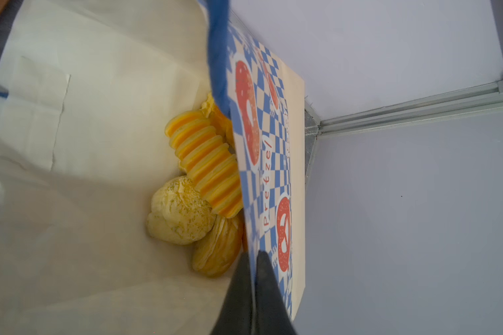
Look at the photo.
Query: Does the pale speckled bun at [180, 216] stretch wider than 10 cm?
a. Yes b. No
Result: b
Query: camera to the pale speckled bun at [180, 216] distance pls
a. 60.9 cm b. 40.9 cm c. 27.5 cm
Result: c
